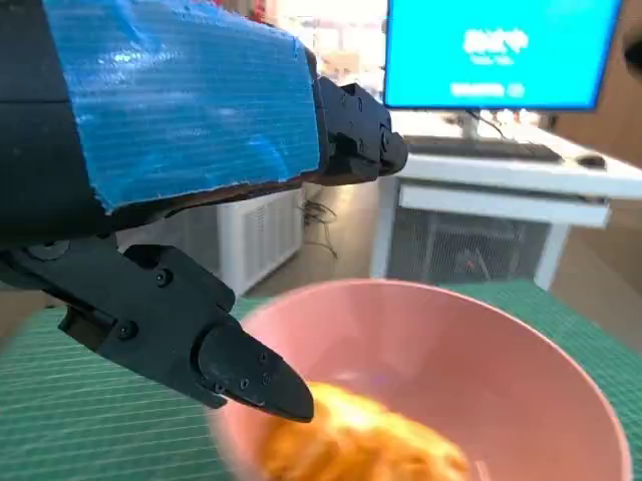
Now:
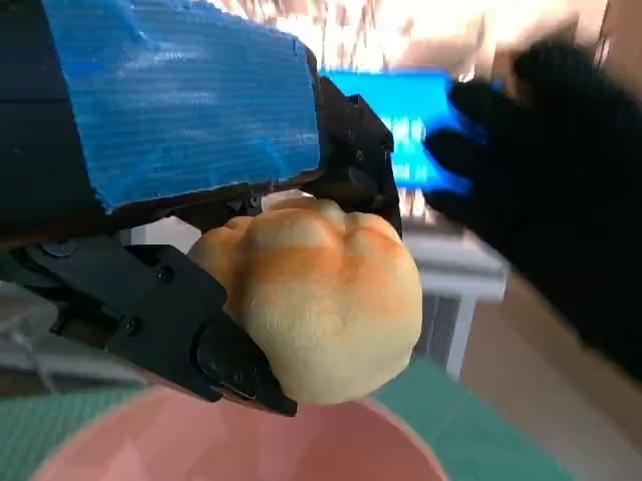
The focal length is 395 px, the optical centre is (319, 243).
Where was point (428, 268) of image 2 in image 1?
[519, 194]
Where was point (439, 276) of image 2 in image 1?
[531, 203]
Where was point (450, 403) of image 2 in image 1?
[557, 323]
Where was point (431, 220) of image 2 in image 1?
[522, 145]
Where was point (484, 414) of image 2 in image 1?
[594, 335]
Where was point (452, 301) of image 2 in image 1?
[541, 230]
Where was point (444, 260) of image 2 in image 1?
[538, 186]
